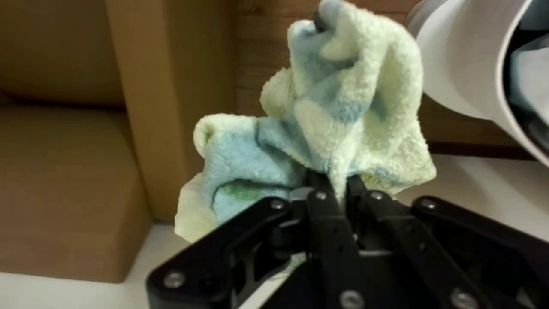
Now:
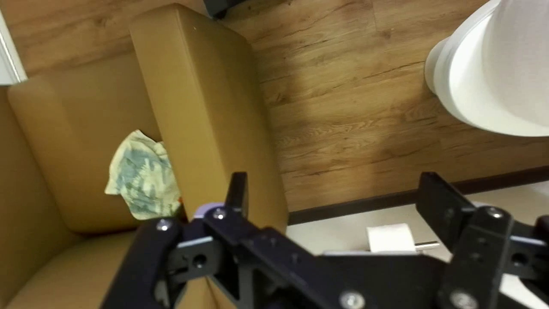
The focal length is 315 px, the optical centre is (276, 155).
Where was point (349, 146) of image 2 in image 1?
hidden
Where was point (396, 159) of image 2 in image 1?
hidden
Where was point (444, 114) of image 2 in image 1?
hidden
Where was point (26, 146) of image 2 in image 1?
out of view
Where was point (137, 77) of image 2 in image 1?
out of view
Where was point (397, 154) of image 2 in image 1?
hidden
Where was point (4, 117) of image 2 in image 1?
out of view
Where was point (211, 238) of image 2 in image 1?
on the gripper
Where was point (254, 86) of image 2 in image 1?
out of view
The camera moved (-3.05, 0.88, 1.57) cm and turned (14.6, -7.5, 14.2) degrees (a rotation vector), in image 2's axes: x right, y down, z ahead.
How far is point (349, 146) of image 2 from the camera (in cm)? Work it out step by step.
In image 1: hidden, so can't triangulate
Depth by eye ≈ 129.0 cm
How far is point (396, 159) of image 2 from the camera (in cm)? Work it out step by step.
In image 1: hidden, so can't triangulate
Depth by eye ≈ 127.9 cm
